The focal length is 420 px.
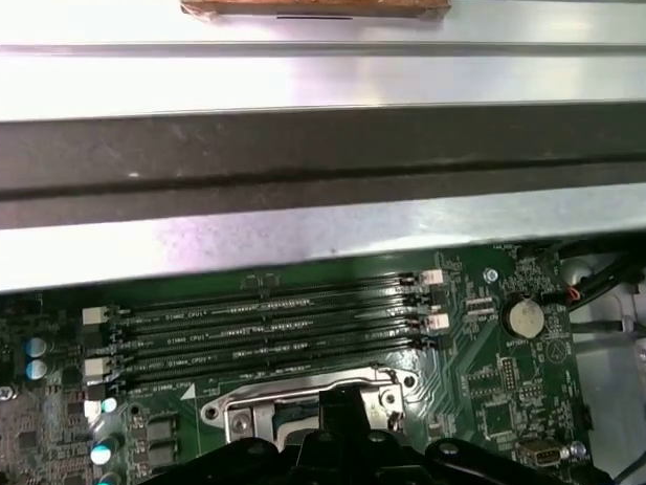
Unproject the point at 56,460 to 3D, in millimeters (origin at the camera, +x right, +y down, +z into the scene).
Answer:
(-112, 91, 170)

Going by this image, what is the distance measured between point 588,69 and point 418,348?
0.22 metres

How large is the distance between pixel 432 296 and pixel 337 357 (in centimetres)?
5.3

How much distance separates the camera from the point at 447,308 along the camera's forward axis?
0.21 metres

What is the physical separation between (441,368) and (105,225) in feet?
0.63

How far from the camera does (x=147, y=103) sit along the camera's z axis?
21.8 centimetres

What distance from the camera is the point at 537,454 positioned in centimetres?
20.0

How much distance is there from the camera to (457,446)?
10.8 cm

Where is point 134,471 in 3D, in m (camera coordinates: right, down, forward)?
(-0.081, 0.098, 0.175)

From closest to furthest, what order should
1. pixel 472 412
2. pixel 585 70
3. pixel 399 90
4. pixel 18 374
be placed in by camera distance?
pixel 18 374 < pixel 472 412 < pixel 399 90 < pixel 585 70

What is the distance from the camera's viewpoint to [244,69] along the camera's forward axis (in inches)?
9.07

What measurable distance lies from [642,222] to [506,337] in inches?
6.76

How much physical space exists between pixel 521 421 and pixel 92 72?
28.6cm

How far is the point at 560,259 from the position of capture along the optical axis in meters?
0.25

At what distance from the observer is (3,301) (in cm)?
17.3

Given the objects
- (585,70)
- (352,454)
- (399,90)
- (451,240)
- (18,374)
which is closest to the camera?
(451,240)

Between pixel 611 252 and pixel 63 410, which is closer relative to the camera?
pixel 63 410

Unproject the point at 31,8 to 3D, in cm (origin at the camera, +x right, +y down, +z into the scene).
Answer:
(-15.0, -12.1, 21.1)

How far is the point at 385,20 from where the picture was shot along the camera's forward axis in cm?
24.9

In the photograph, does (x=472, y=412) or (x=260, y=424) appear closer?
(x=260, y=424)

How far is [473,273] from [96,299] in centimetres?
18.2

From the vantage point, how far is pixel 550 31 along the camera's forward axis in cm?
27.0

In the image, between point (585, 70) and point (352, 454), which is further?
point (585, 70)
